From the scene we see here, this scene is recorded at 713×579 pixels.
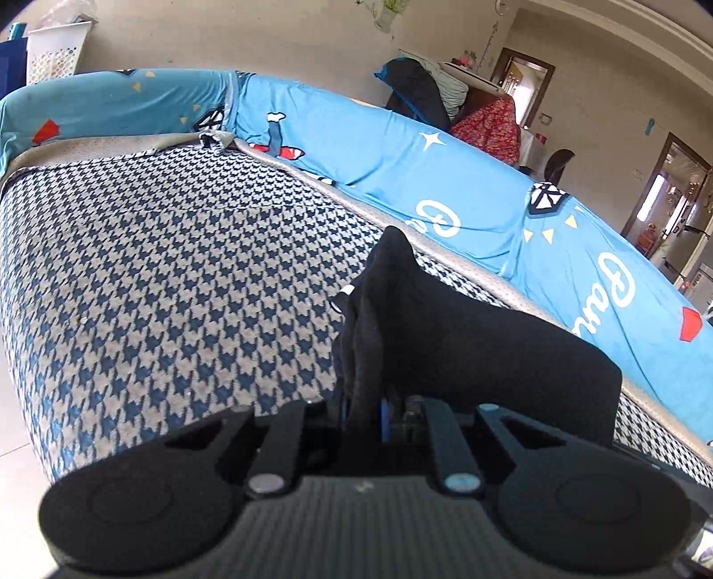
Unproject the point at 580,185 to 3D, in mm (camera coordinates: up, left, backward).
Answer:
(1540, -2711, -3315)

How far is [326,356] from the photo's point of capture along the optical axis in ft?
0.952

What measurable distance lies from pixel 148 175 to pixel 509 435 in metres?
0.578

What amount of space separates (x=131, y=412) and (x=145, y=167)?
0.455 meters

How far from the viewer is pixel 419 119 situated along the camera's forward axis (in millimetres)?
1809

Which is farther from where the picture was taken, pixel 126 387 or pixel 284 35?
pixel 284 35

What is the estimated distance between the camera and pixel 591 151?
3086mm

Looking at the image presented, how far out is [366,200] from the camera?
1.806 ft

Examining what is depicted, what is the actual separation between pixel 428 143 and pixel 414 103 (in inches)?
60.68

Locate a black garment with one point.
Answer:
(468, 348)

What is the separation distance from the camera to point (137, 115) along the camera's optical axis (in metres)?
0.469

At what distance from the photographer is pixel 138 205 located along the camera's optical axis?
1.194ft

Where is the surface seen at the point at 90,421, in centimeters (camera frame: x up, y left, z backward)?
(-7.9, 18.9, -16.1)

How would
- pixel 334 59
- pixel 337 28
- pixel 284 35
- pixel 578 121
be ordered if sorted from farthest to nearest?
pixel 578 121 > pixel 334 59 > pixel 337 28 > pixel 284 35

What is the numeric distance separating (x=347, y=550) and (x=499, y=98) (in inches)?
80.32

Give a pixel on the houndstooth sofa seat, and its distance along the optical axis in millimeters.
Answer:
[156, 290], 271 millimeters

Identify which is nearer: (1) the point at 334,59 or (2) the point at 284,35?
(2) the point at 284,35

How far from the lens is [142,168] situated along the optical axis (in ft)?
1.424

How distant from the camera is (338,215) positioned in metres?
0.499

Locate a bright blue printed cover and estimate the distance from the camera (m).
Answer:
[401, 169], 0.521 m
